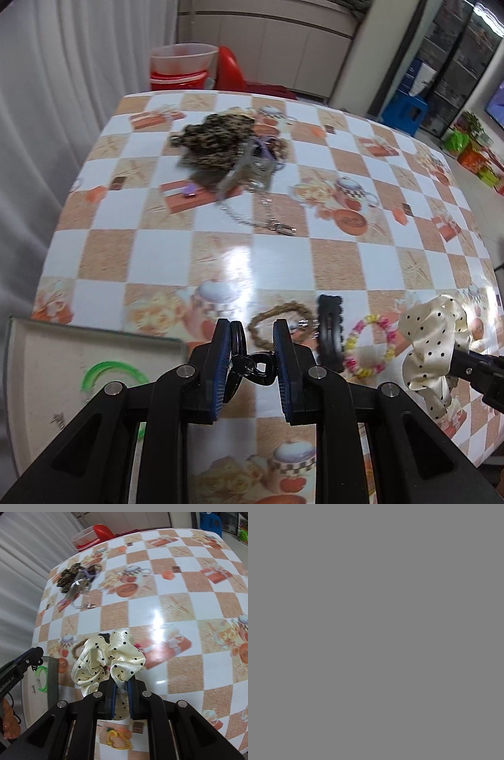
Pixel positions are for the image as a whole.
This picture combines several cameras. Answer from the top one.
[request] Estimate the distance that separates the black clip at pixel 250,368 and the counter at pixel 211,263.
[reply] Just about 149 mm.
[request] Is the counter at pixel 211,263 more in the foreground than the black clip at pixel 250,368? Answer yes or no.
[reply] no
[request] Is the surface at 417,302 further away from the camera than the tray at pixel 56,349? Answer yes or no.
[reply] yes
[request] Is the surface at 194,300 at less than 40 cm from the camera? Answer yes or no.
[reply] yes
